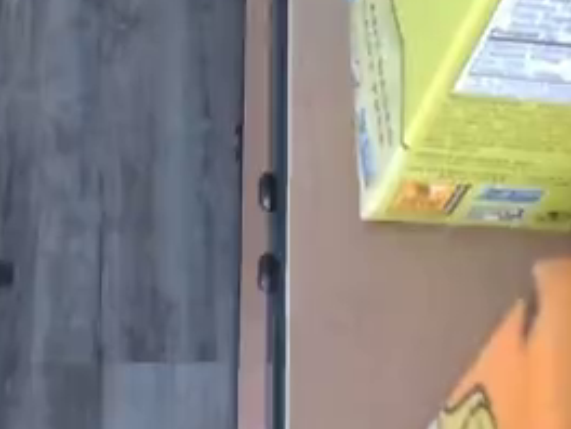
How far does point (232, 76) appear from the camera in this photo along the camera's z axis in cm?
109.0

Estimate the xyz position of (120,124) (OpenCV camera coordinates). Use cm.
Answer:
(-13.2, -7.2, 107.1)

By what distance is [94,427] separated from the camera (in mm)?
985

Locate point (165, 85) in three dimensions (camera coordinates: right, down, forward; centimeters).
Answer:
(-9.8, -10.6, 108.5)

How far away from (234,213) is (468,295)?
770 millimetres

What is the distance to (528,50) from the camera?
0.673ft

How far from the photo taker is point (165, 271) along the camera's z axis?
3.376 feet

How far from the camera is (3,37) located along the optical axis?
1.094 meters

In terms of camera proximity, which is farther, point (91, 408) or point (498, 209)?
point (91, 408)

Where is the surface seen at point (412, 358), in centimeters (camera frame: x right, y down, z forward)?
(2.7, 3.1, 27.7)

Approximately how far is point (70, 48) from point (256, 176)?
224mm

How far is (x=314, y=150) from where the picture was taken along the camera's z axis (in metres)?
0.293

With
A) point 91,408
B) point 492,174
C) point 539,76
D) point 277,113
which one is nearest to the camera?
point 539,76

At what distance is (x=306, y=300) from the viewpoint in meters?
0.281

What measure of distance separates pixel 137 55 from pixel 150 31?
2.4 cm

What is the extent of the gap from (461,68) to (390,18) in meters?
0.040

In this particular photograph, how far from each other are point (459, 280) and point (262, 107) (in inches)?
27.95

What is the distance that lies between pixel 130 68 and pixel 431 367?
33.11 inches

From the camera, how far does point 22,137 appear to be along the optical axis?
106.4cm

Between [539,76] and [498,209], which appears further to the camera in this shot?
[498,209]

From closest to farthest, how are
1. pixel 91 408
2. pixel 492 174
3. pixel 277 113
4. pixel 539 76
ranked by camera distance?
pixel 539 76
pixel 492 174
pixel 277 113
pixel 91 408

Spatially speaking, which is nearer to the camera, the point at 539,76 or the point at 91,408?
the point at 539,76

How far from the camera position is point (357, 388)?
27.5 centimetres
